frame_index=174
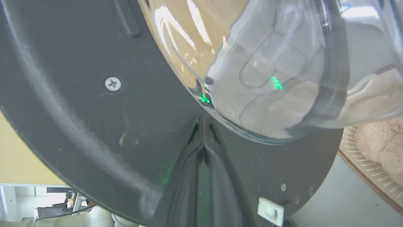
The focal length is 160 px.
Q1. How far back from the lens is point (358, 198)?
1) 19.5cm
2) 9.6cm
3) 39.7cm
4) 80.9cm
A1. 3

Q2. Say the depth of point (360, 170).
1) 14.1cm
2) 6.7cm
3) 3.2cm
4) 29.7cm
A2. 4

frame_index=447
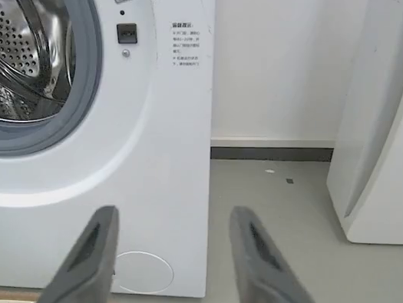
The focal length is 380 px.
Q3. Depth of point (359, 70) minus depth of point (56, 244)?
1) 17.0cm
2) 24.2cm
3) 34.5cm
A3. 1

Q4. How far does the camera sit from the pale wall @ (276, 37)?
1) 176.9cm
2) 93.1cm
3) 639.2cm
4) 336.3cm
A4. 2

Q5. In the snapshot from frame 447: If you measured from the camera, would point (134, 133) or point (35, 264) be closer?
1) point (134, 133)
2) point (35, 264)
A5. 1

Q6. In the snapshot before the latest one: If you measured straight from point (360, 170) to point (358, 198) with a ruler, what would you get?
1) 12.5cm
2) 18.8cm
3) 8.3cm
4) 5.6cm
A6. 2

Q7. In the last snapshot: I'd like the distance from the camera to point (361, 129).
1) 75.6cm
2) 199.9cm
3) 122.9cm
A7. 1

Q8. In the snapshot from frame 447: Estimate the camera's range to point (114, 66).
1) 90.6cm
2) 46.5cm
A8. 2

